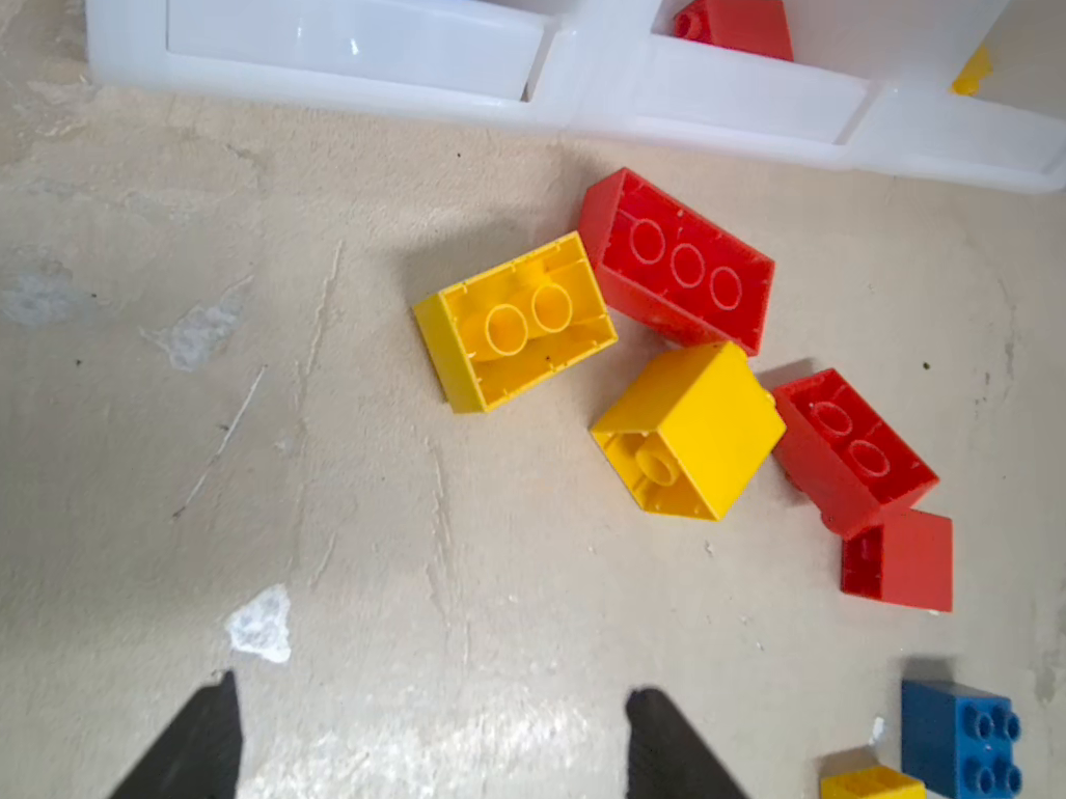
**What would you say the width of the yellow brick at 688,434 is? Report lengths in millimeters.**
50 mm

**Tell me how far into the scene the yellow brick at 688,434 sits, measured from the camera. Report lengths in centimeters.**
19.4 cm

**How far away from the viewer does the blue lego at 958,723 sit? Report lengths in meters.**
0.240 m

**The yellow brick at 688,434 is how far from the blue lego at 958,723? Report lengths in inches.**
6.1 in

